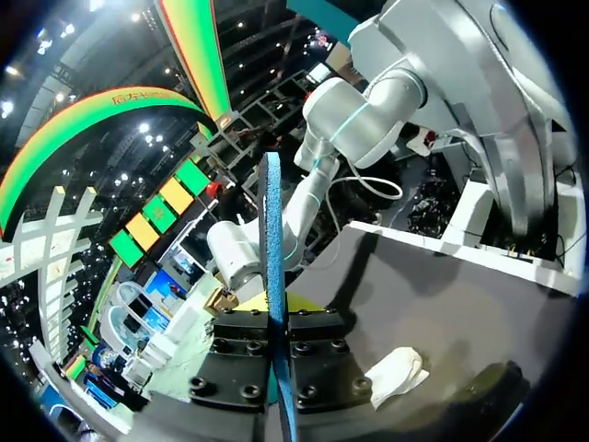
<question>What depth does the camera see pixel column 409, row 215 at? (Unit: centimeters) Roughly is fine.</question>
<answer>171</answer>
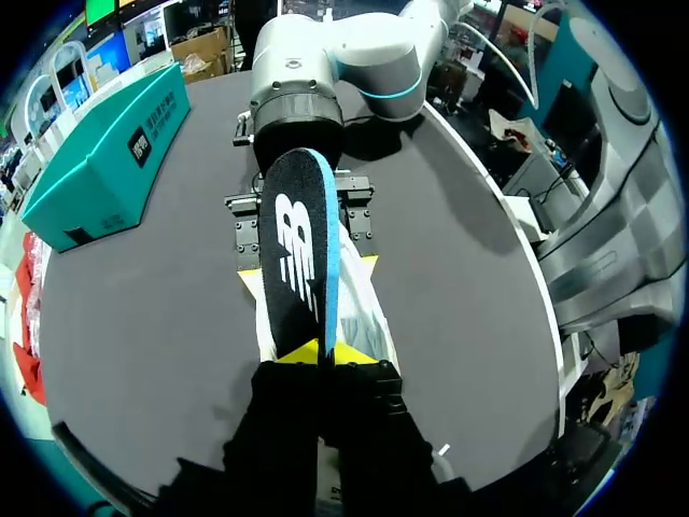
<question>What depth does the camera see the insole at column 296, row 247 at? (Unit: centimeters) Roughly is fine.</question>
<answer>11</answer>
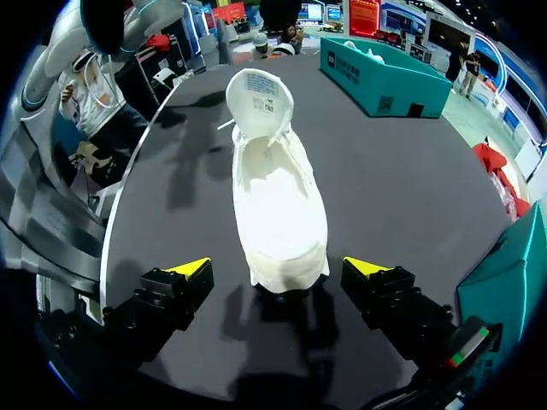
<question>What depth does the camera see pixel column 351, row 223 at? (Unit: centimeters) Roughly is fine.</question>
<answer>23</answer>
